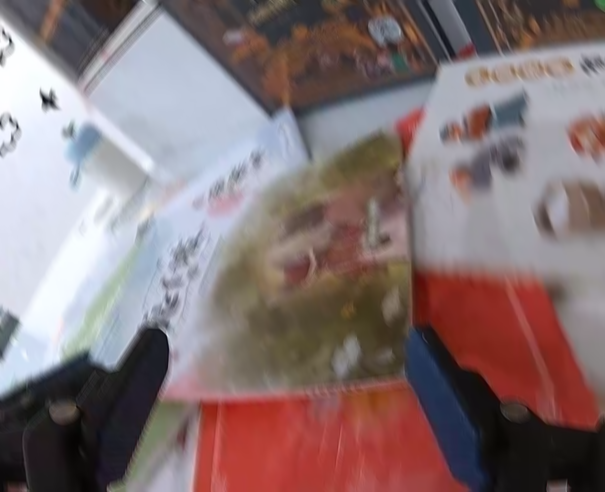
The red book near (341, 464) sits 12 centimeters from the camera.
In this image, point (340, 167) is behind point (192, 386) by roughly 5 centimeters.
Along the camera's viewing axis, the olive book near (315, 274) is 18 centimeters out.
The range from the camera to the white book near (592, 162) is 13 centimeters.
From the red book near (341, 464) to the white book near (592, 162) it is 16 centimeters.
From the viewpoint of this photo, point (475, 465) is 6 centimeters away.
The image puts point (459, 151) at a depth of 18 centimeters.
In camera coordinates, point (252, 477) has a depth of 14 centimeters.
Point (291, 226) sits 22 centimeters from the camera.
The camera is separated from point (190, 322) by 21 centimeters.
